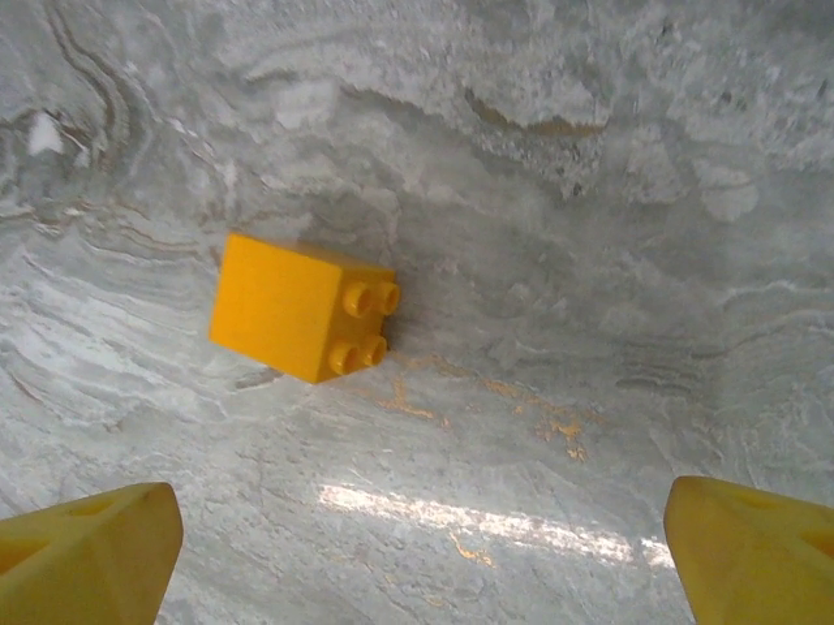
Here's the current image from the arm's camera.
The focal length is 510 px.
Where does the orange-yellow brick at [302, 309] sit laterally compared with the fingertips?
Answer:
0.031 m left
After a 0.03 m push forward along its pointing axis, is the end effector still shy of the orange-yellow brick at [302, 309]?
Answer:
yes
